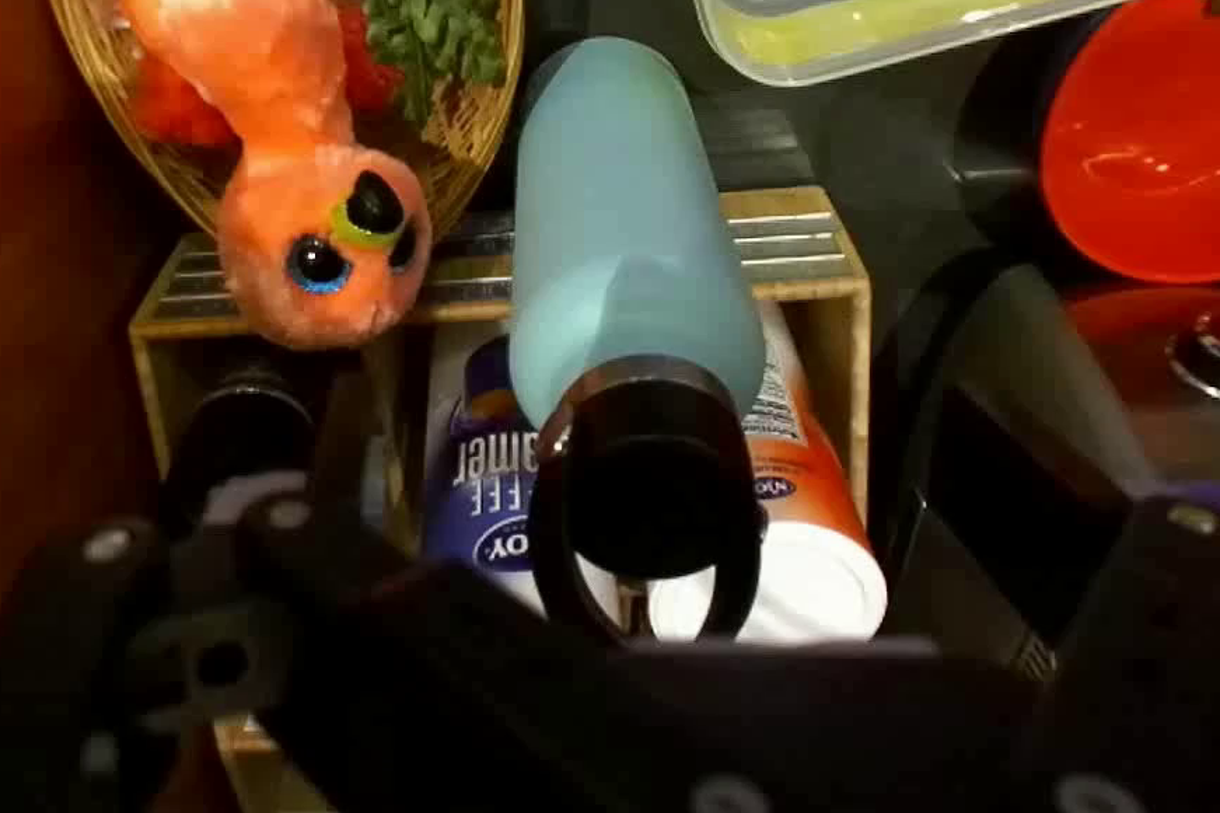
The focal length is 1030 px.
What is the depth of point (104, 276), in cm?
43.4
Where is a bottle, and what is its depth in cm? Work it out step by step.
Position in the image: (636, 341)
Opposite edges: (512, 333), (762, 337)
Size in the image = √((762 − 512)² + (337 − 333)²) = 250 px
Actual size ≈ 7.0 cm
Distance from the camera = focal length × actual size / size in the image = 1030 × 7.0 / 250 = 28.8 cm
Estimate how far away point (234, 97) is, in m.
0.38
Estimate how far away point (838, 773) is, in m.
0.08
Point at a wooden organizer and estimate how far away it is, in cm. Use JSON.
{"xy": [799, 257], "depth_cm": 41.9}
